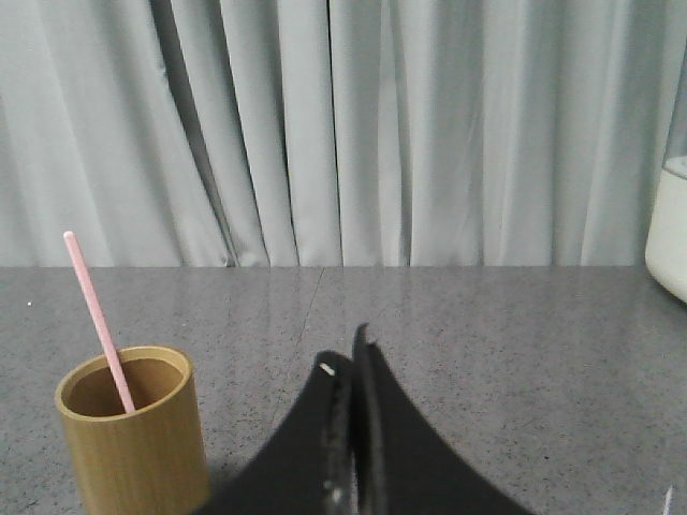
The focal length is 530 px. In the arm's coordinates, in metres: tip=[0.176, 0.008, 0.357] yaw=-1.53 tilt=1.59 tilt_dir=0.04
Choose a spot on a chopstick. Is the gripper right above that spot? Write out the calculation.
Chopstick: at (98, 321)
Going straight down, the gripper lands: below the image
Error right in the image ~ -0.174 m
Error up in the image ~ 0.220 m
Image right, in the arm's axes = (cos(yaw), sin(yaw)) = (cos(-1.53), sin(-1.53)) = (0.041, -0.999)
Image up, in the arm's axes = (-sin(yaw), cos(yaw)) = (0.999, 0.041)
Move = error right * image right + error up * image up = -0.174 * (0.041, -0.999) + 0.220 * (0.999, 0.041) = (0.213, 0.183) m
New position = tip + move = (0.176, 0.008) + (0.213, 0.183) = (0.389, 0.191) m
Length of the move = sqrt(0.213**2 + 0.183**2) = 0.281 m
Lined up (within 0.02 m)? 0.281 >= 0.02, so no
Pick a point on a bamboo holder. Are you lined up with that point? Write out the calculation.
Bamboo holder: at (135, 440)
Going straight down, the gripper lands: below the image
Error right in the image ~ -0.133 m
Error up in the image ~ 0.153 m
Image right, in the arm's axes = (cos(yaw), sin(yaw)) = (cos(-1.53), sin(-1.53)) = (0.041, -0.999)
Image up, in the arm's axes = (-sin(yaw), cos(yaw)) = (0.999, 0.041)
Move = error right * image right + error up * image up = -0.133 * (0.041, -0.999) + 0.153 * (0.999, 0.041) = (0.147, 0.139) m
New position = tip + move = (0.176, 0.008) + (0.147, 0.139) = (0.323, 0.147) m
Length of the move = sqrt(0.147**2 + 0.139**2) = 0.202 m
Lined up (within 0.02 m)? 0.202 >= 0.02, so no
